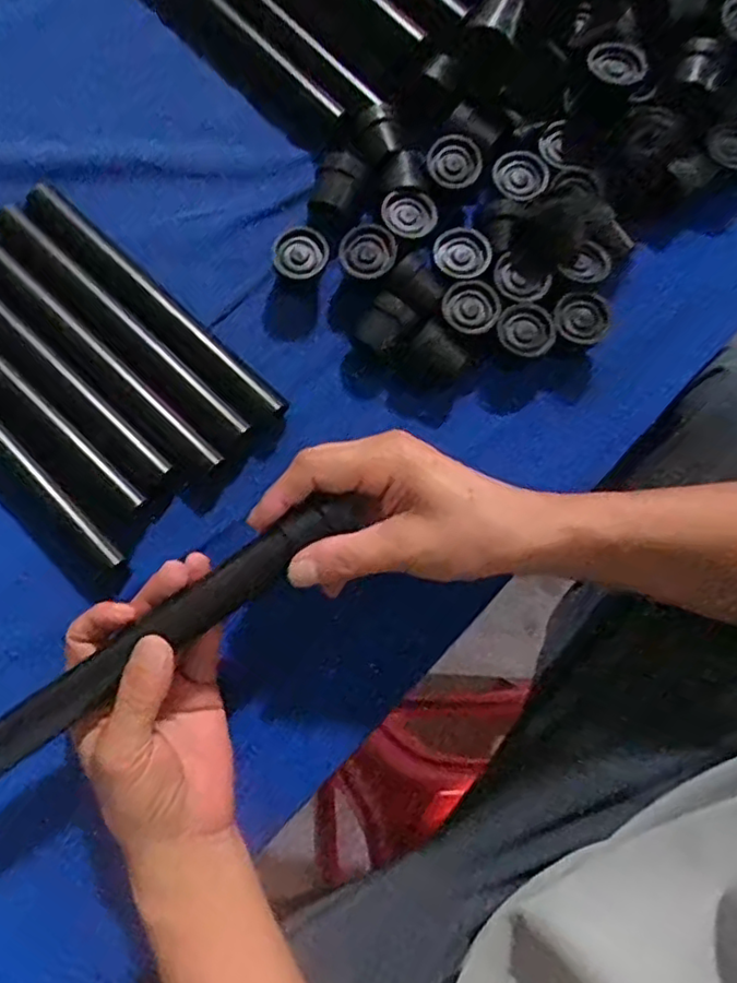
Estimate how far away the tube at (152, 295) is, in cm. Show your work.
Edges: (30, 190), (278, 418)
Physical size ≈ 22.1 cm
Apparent size = √((278 − 30)² + (418 − 190)²) = 337 px
Focal length ≈ 680 px
Depth = focal length × physical size / apparent size = 680 × 22.1 / 337 = 44.6 cm
